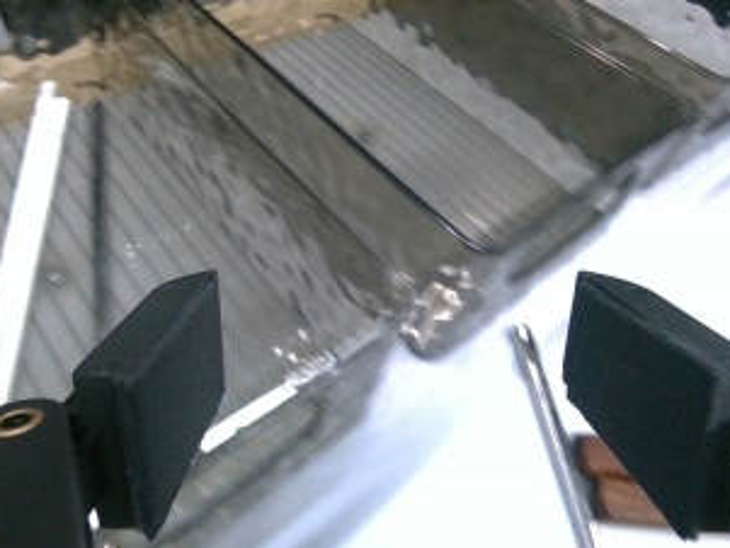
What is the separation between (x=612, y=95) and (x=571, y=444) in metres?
0.17

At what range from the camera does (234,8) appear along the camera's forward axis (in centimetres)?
34.0

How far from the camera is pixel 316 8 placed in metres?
0.37

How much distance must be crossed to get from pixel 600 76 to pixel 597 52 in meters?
0.01

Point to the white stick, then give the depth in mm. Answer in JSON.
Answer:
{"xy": [15, 272], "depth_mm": 218}

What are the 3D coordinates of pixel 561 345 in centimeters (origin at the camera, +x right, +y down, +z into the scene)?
(9.1, 3.3, 24.9)

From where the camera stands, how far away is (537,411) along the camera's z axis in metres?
0.23

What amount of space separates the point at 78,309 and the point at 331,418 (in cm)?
12.0

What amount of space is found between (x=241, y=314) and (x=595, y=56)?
0.22 meters

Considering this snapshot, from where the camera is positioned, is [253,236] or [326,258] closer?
[326,258]

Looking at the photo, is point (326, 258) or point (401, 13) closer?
point (326, 258)

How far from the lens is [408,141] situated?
31.4 centimetres

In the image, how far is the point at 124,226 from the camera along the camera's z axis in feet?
0.80

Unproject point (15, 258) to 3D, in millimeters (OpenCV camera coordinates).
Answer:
(-152, -7, 222)

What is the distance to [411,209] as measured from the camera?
18.2 cm

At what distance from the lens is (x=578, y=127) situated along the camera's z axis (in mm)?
291

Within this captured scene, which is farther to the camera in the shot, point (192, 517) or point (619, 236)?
point (619, 236)

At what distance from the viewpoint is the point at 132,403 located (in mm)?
65
